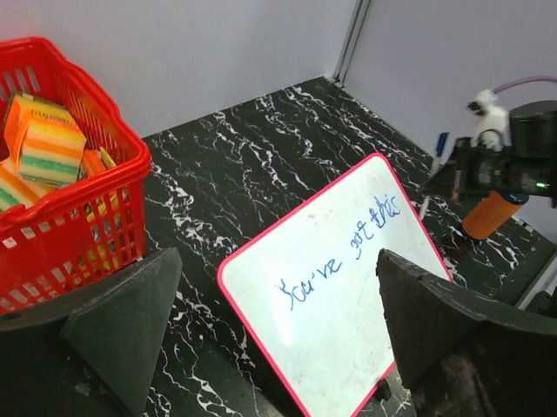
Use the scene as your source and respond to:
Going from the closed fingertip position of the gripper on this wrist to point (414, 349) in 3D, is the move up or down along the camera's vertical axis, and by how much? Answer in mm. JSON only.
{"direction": "down", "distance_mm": 23}

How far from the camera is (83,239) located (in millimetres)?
422

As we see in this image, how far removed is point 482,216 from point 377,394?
40.0 centimetres

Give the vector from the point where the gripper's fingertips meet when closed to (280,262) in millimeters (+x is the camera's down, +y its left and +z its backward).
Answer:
(47, -3, -291)

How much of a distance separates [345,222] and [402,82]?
588 millimetres

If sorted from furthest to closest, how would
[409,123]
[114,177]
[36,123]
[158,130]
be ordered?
[409,123] → [158,130] → [36,123] → [114,177]

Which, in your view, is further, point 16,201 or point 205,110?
point 205,110

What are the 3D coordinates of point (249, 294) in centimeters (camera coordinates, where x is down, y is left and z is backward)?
(10.2, 3.7, -41.4)

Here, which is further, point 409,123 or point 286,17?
point 409,123

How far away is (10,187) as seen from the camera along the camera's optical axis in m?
0.470

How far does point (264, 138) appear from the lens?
800 mm

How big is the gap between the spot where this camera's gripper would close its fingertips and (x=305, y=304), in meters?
0.318

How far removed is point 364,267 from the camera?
0.505m

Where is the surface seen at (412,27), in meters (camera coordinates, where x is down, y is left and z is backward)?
(-0.451, -0.325, -0.820)

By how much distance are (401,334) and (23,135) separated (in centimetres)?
52.2

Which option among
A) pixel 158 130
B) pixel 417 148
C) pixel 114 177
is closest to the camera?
pixel 114 177

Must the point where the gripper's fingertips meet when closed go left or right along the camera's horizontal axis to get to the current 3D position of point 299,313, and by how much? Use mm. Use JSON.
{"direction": "right", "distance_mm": 28}

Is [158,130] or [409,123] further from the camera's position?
[409,123]

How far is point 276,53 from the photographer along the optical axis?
83.2 centimetres

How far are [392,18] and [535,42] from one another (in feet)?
1.072

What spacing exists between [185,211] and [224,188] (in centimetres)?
9.4

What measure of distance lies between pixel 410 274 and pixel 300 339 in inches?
13.83

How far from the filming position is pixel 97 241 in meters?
0.447

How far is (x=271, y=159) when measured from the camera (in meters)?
0.760

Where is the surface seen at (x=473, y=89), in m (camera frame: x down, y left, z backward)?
(-0.282, -0.447, -0.776)

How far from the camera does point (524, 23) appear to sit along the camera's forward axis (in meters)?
0.657

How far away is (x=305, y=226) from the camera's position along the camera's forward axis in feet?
1.530
